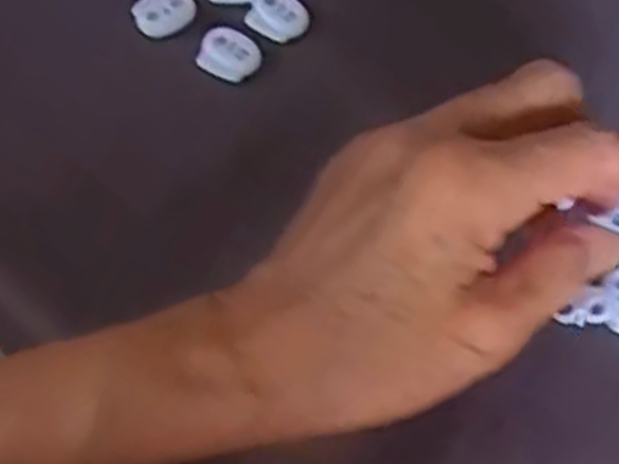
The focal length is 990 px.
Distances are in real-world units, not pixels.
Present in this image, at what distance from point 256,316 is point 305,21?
152 mm

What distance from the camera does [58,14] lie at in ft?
1.469

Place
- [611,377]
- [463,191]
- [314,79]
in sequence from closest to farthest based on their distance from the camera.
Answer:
[463,191] < [611,377] < [314,79]

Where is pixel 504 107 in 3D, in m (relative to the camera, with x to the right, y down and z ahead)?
(0.053, -0.034, 0.276)

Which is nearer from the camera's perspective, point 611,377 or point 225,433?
point 225,433

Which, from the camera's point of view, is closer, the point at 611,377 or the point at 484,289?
the point at 484,289

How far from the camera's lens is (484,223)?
0.849 feet

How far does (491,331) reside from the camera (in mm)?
265

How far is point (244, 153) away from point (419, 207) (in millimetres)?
111

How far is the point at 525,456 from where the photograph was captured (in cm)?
30.4

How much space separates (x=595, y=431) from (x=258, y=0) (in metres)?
0.198

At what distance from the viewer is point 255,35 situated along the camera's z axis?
376mm

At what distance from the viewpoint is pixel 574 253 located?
0.935ft

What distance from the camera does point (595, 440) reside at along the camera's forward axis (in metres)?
0.309

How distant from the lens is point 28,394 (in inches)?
10.33

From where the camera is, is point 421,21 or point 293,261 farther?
point 421,21

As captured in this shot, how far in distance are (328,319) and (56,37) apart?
0.821ft

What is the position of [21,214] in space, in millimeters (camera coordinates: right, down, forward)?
(-109, -7, 373)

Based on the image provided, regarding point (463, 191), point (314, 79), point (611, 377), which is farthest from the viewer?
point (314, 79)

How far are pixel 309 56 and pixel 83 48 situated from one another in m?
0.130

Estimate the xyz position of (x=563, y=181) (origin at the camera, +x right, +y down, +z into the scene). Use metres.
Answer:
(0.066, -0.013, 0.263)

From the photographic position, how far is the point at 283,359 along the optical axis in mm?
258

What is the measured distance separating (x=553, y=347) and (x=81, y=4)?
0.870ft
